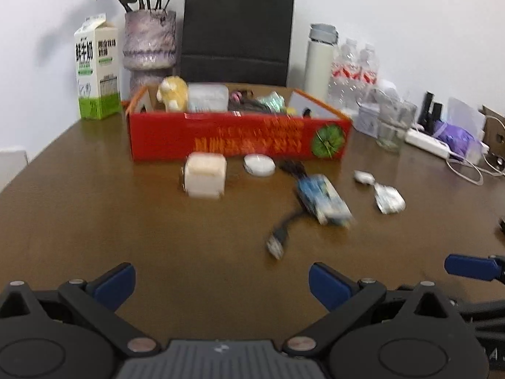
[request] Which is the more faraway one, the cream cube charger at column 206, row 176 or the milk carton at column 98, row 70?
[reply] the milk carton
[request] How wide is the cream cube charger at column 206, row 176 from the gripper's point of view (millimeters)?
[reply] 44 millimeters
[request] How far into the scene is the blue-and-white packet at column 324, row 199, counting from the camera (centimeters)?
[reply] 27.7 centimeters
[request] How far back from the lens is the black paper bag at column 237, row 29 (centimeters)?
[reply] 53.4 centimeters
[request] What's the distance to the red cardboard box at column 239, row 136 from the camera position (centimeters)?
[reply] 35.8 centimeters
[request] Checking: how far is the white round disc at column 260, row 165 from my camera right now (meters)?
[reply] 0.353 meters
